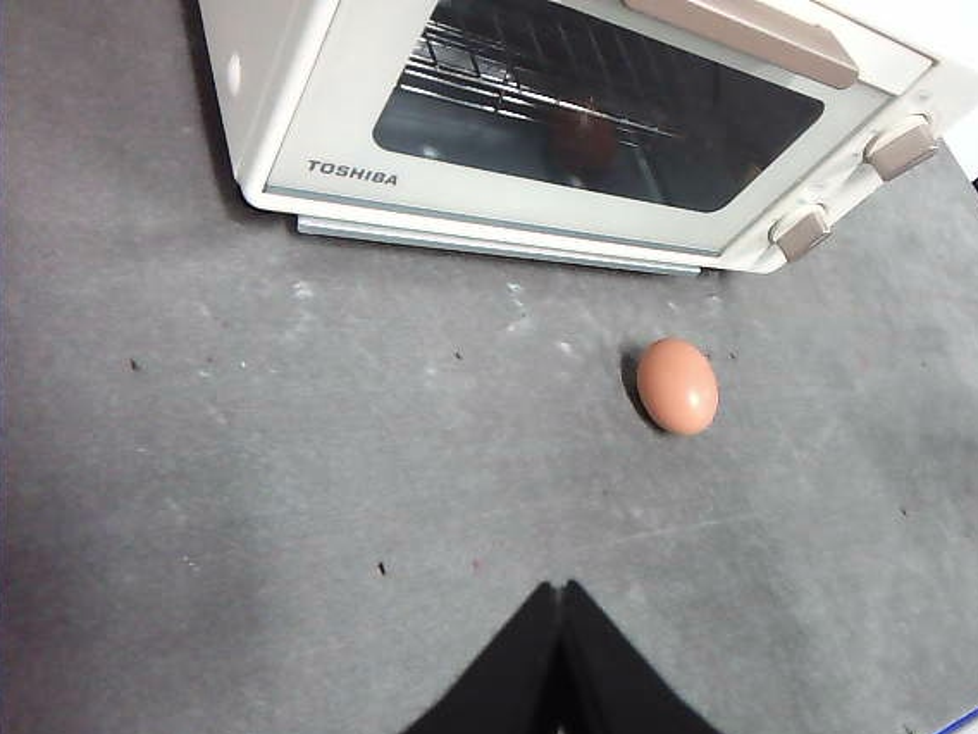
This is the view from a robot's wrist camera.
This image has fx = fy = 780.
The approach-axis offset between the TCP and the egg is 31.2 centimeters.
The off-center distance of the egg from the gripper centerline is 6.5 centimeters to the right.
